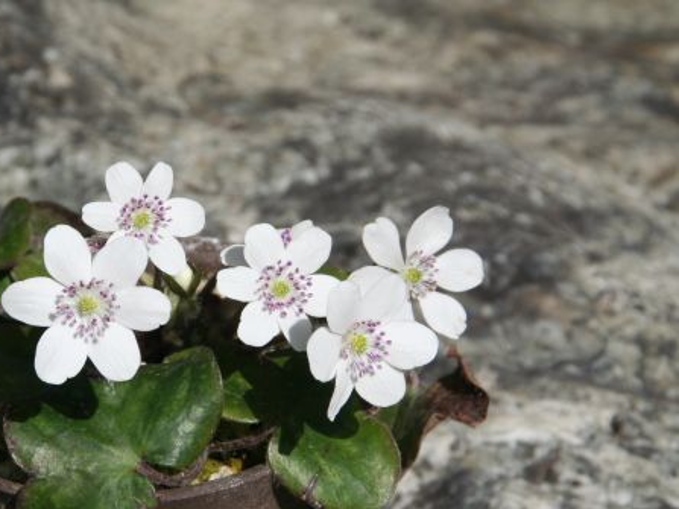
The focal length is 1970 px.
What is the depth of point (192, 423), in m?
0.374
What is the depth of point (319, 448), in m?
0.382
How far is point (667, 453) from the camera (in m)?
0.498
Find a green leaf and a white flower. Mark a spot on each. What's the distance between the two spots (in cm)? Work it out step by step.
Green leaf: pixel (110, 450), depth ~ 37.9 cm
White flower: pixel (87, 306), depth ~ 36.2 cm
Offset in the image plane ~ 2.8 cm
Depth offset = 37.9 - 36.2 = 1.7 cm
Straight-line distance = sqrt(offset in the image plane**2 + depth offset**2) = sqrt(2.8**2 + 1.7**2) = 3.3 cm
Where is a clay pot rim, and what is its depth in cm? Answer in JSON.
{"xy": [12, 488], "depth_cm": 37.6}
